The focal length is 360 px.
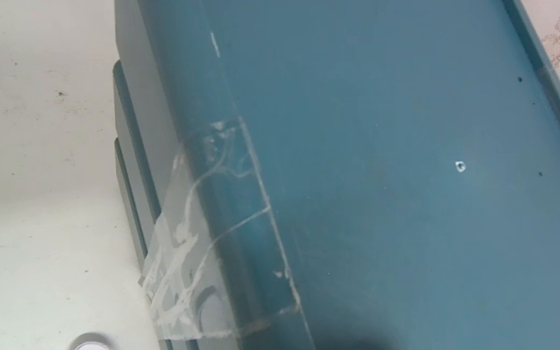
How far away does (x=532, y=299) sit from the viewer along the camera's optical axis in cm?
12.5

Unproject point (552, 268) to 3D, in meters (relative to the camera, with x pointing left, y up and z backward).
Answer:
(-0.110, -0.035, -0.136)

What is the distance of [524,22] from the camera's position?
0.588 feet

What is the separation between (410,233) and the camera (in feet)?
0.37

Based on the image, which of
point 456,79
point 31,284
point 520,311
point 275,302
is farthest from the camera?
point 31,284

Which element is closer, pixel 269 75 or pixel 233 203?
pixel 233 203

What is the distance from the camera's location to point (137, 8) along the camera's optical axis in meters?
0.10

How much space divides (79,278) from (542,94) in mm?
311

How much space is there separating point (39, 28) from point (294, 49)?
30.3cm

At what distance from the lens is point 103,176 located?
30.0 cm

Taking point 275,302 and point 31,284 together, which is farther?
point 31,284

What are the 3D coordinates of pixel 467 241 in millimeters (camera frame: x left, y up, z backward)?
(-66, -22, -121)

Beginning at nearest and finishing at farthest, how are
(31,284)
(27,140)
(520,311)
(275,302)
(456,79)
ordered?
(275,302) → (520,311) → (456,79) → (31,284) → (27,140)

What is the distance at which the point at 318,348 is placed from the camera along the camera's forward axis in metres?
0.09

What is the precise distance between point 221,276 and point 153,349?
23.0cm

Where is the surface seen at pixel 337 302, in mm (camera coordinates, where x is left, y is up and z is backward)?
(-15, -31, -92)

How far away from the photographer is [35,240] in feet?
0.88

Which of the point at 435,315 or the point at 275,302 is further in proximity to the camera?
the point at 435,315

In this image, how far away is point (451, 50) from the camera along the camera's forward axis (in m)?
0.15

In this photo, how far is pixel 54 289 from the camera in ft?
0.86

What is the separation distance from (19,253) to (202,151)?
0.25 m

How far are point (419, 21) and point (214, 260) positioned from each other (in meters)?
0.13

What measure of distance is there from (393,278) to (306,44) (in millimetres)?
74
